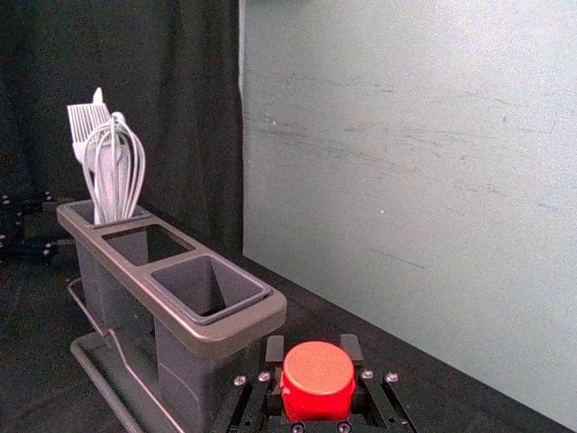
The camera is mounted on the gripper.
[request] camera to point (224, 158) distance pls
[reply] Roughly 37.2 inches
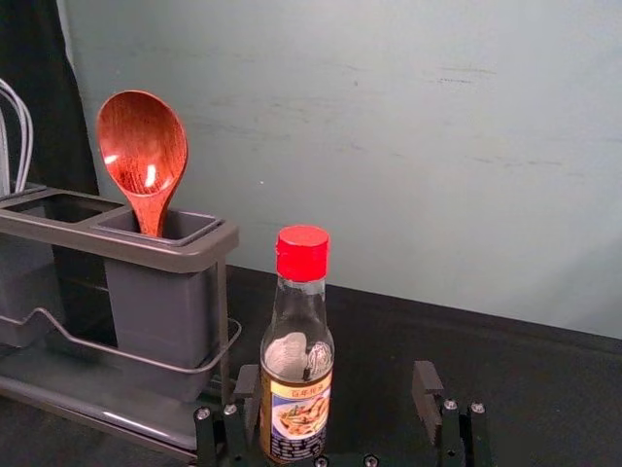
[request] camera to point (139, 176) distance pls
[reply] Roughly 10.2 inches
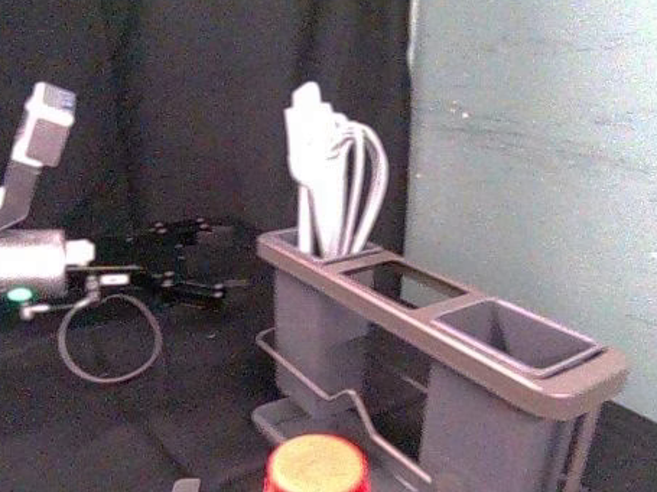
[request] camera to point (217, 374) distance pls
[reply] Roughly 20.3 inches
